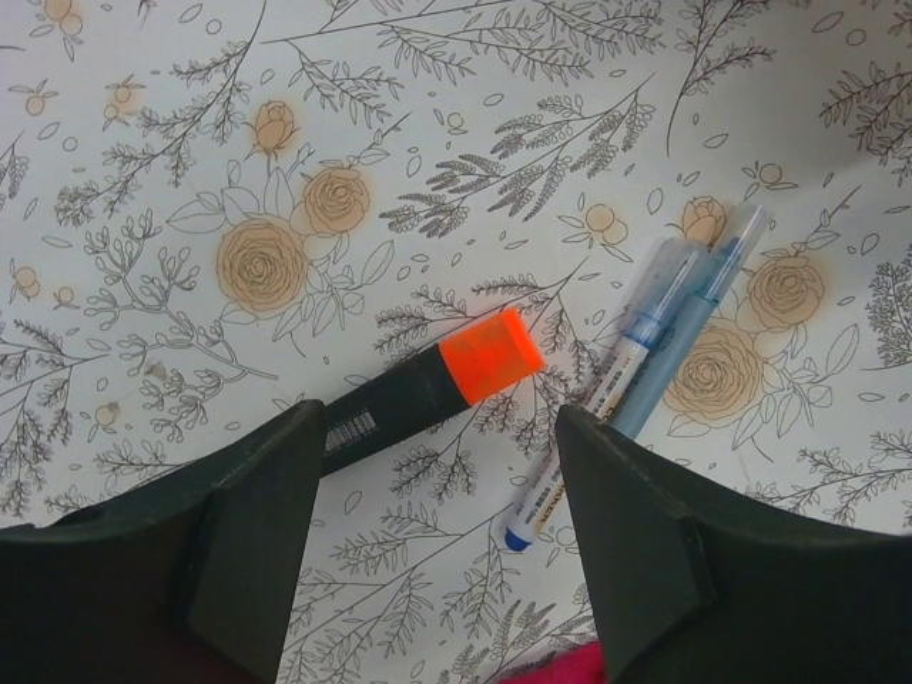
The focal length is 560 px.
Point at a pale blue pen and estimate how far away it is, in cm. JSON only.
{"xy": [748, 220], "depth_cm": 19.9}
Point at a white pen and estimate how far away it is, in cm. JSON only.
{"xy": [679, 257], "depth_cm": 20.5}
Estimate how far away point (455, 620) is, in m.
0.230
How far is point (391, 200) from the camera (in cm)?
22.2
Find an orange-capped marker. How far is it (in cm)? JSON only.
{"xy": [492, 355], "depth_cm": 20.6}
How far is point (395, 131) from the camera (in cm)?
22.0
